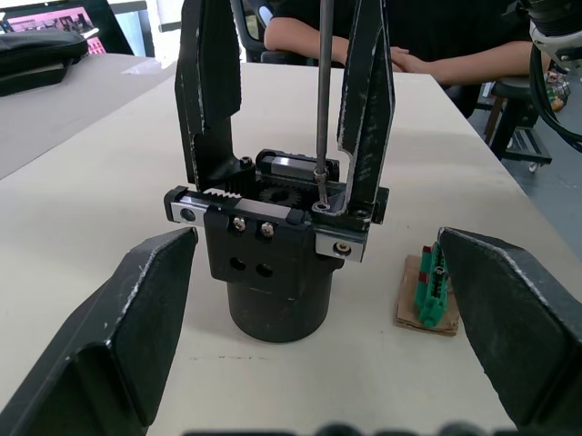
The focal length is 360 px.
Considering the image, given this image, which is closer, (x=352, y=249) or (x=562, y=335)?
(x=562, y=335)

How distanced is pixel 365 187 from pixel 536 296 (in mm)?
58

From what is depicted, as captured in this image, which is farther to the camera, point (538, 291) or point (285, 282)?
point (285, 282)

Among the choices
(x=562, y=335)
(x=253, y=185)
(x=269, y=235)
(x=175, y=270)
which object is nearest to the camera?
(x=562, y=335)

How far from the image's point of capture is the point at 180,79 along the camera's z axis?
0.108 m

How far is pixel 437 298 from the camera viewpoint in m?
0.161

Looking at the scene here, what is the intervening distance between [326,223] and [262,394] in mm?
73

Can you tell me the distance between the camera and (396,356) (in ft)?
0.490

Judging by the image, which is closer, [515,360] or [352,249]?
[515,360]

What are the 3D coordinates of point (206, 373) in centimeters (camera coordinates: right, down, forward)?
(-3.4, 6.4, 14.5)

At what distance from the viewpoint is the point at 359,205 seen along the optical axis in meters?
0.117

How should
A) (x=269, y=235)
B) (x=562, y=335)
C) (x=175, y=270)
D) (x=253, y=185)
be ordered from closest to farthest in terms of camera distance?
(x=562, y=335) < (x=175, y=270) < (x=269, y=235) < (x=253, y=185)

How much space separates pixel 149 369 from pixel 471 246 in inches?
3.02

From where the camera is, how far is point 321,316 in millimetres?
159

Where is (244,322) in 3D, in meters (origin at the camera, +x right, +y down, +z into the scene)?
(-0.020, 0.047, 0.156)

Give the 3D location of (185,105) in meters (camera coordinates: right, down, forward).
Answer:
(-0.033, -0.035, 0.112)

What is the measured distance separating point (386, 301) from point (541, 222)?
13.6cm

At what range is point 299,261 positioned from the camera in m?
0.115

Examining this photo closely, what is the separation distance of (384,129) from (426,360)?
10.2 centimetres

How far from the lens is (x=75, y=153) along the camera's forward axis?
0.326m

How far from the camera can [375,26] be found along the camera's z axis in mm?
86

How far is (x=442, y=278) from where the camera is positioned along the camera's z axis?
0.168 metres

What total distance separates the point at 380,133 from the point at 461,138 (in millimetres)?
286
